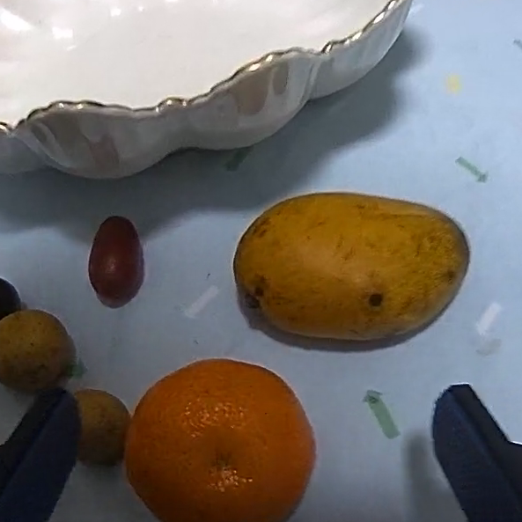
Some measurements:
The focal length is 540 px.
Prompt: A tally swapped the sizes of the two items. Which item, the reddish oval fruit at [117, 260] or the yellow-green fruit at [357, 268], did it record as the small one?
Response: The yellow-green fruit.

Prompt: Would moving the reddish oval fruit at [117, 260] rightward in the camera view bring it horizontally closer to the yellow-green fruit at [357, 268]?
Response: Yes.

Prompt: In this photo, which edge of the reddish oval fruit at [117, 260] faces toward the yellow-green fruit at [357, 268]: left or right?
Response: Right.

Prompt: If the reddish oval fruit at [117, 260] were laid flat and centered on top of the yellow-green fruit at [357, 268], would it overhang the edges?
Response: No.

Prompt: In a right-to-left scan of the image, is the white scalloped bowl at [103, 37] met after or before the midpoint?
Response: After.

